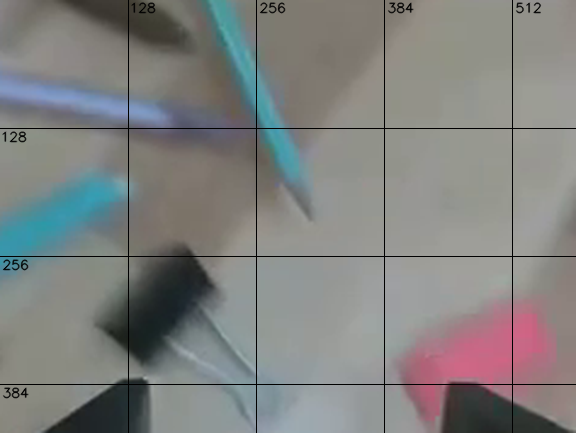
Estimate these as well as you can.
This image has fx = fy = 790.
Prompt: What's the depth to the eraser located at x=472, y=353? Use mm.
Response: About 257 mm

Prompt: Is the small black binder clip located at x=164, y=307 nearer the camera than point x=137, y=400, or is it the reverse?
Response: Point x=137, y=400

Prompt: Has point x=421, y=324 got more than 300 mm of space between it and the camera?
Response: No

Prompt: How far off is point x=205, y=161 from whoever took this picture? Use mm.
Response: About 253 mm

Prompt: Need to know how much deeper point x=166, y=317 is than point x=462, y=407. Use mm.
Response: About 135 mm

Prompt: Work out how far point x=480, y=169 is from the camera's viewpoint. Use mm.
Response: About 284 mm

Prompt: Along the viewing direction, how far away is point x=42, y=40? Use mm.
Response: About 248 mm

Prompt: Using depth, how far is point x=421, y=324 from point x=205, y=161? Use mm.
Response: About 88 mm

